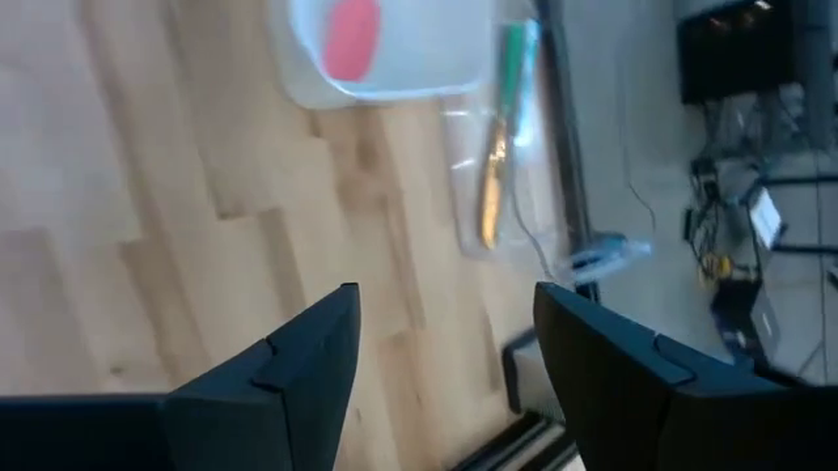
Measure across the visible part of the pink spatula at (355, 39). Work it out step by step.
Physical size ≈ 3.7 cm
Endpoints: (328, 36), (376, 42)
Apparent size = √((376 - 328)² + (42 - 36)²) = 48 px
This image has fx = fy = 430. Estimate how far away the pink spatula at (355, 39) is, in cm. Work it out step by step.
Depth = focal length × physical size / apparent size = 430 × 3.7 / 48 = 33.1 cm
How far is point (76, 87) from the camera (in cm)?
24.0
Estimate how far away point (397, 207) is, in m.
0.36
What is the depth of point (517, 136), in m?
0.44
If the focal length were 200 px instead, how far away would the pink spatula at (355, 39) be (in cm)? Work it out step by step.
Depth = focal length × physical size / apparent size = 200 × 3.7 / 48 = 15.4 cm
